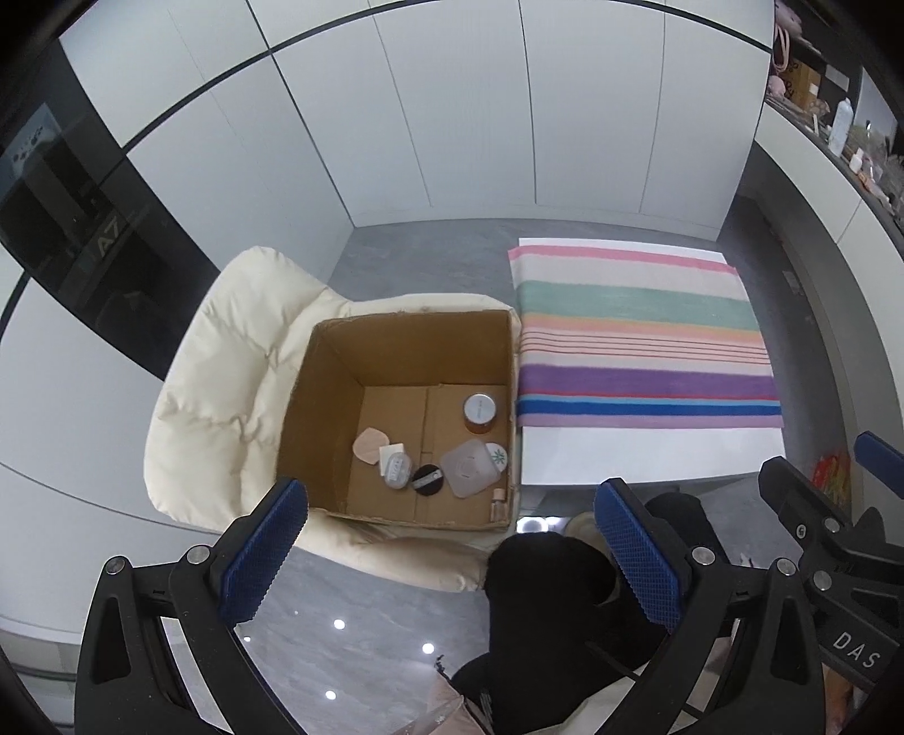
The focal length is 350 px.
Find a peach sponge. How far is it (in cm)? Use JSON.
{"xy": [369, 444], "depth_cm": 60.6}
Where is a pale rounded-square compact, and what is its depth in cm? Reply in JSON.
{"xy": [471, 468], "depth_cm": 54.3}
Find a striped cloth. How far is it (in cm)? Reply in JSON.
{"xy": [639, 340], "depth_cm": 58.1}
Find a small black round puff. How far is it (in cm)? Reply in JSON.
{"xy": [426, 479], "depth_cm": 55.6}
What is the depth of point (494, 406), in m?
0.565
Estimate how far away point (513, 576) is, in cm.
40.5
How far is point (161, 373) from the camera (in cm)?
68.7
